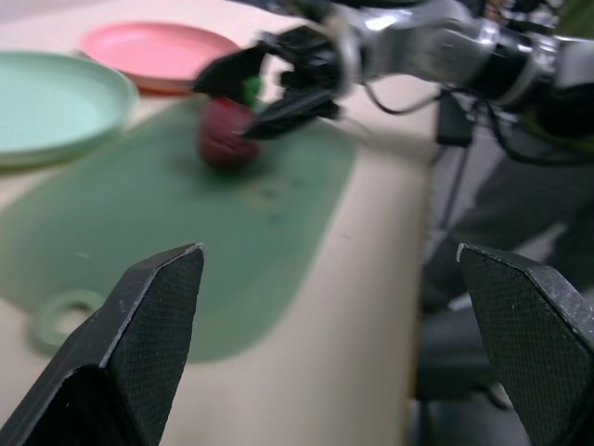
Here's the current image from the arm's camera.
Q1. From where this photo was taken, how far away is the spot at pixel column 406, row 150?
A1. 39.7 cm

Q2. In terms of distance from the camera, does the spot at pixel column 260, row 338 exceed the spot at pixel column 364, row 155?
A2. no

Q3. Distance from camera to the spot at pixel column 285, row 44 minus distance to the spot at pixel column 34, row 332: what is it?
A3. 10.6 cm

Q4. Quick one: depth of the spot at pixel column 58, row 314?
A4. 19.5 cm

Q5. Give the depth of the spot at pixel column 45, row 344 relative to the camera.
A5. 18.3 cm

